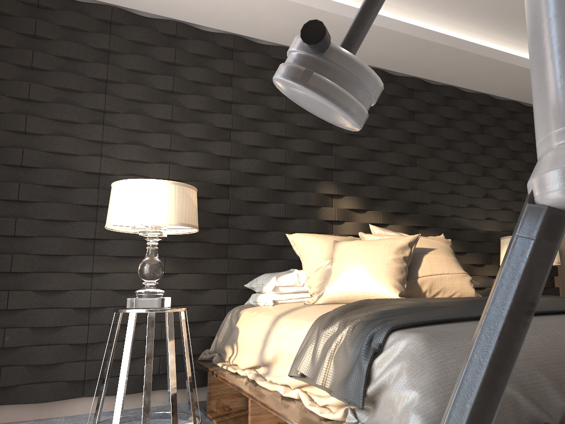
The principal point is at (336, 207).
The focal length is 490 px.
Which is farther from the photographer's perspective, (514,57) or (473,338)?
(514,57)

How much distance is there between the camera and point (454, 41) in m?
3.71

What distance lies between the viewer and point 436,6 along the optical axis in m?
3.48

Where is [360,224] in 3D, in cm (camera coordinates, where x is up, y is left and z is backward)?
(-13, -18, -371)

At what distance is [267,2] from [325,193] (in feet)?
4.47

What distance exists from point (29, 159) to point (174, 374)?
151 centimetres

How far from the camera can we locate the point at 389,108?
13.2 feet

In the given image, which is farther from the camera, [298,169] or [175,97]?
[298,169]

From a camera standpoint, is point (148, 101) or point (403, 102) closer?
point (148, 101)

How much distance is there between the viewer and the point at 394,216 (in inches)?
154

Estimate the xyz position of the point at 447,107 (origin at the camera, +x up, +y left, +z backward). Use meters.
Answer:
(0.89, -0.99, -4.33)

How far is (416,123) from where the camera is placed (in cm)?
412

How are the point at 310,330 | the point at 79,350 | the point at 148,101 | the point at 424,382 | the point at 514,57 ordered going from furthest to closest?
the point at 514,57 → the point at 148,101 → the point at 79,350 → the point at 310,330 → the point at 424,382

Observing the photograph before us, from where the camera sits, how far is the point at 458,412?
254 millimetres

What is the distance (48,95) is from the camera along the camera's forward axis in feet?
9.43

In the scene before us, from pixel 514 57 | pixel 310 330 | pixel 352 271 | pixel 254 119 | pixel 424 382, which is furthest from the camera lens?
pixel 514 57

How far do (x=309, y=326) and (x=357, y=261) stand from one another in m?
0.57

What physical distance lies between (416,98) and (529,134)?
134cm

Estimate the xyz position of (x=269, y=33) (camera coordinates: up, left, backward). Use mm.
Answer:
(1242, 473, -3471)

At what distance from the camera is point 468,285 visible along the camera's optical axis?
2.72 meters

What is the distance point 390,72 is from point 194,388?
2914mm

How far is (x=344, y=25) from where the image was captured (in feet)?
11.1

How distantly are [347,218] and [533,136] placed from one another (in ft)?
7.52
